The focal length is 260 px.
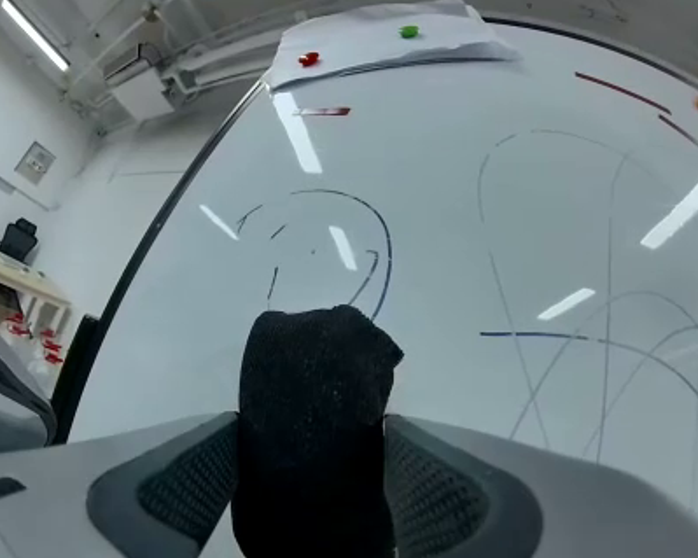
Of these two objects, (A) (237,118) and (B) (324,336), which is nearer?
(B) (324,336)

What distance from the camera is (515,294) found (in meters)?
0.14

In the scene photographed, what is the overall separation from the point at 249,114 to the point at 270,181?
138 mm

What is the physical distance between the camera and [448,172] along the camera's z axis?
0.593ft

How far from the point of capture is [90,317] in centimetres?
18.7

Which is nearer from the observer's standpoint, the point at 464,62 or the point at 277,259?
the point at 277,259

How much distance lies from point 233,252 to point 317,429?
0.489 feet

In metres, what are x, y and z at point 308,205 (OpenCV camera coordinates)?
(-0.029, -0.055, 0.192)

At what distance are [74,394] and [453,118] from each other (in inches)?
17.25

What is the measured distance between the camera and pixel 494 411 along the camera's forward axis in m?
0.12

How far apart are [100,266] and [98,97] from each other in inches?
114.64

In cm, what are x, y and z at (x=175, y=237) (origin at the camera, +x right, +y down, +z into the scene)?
(-16.0, -4.1, 21.2)

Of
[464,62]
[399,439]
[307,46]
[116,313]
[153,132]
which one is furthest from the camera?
[153,132]

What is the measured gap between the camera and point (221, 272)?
0.18 metres

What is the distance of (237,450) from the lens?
82 mm

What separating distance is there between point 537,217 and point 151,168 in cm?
285.0

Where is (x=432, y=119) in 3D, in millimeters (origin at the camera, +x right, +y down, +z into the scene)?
(75, -135, 207)

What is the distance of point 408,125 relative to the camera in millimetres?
209

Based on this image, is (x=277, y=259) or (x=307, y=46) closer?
(x=277, y=259)

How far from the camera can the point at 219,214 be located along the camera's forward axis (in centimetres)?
21.0

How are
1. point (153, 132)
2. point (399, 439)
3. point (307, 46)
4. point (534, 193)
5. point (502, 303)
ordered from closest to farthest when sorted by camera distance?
point (399, 439) < point (502, 303) < point (534, 193) < point (307, 46) < point (153, 132)

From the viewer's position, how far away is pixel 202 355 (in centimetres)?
15.7

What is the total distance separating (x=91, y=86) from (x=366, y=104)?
4.53m
